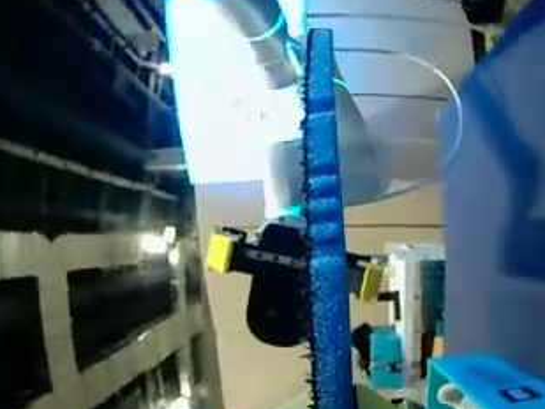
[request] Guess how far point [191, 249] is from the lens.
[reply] 6.15 m.
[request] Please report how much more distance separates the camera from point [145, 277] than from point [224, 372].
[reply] 2.70 m.
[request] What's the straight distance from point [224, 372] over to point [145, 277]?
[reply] 3.11 m.
